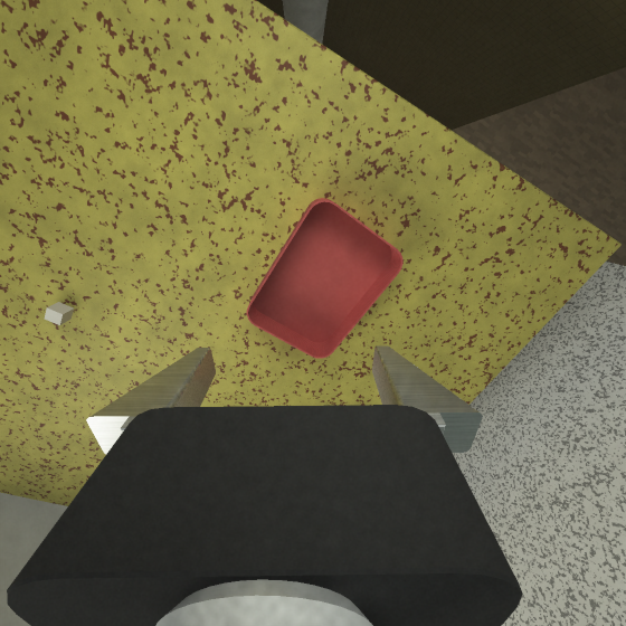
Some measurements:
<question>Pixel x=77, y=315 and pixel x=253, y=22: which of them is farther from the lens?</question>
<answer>pixel x=77, y=315</answer>
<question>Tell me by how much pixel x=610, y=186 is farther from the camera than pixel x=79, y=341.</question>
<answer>76.2 centimetres</answer>
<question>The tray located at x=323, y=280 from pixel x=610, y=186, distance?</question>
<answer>158.5 centimetres</answer>
